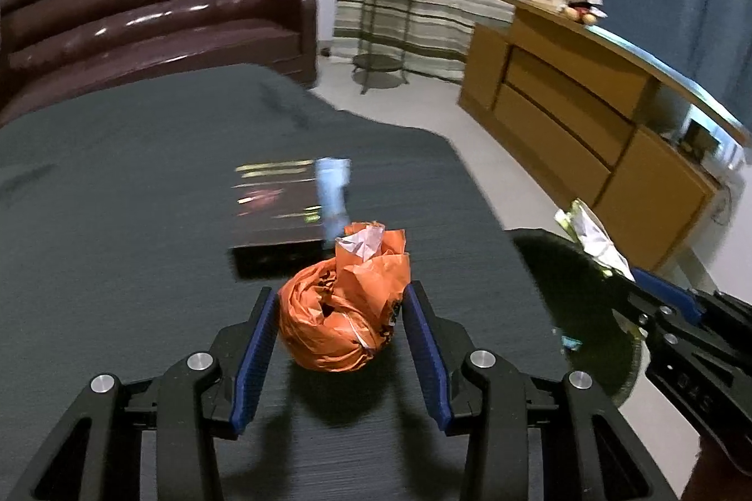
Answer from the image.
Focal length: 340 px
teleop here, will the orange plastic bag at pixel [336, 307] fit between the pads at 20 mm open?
no
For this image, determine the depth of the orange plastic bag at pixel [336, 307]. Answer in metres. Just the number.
0.112
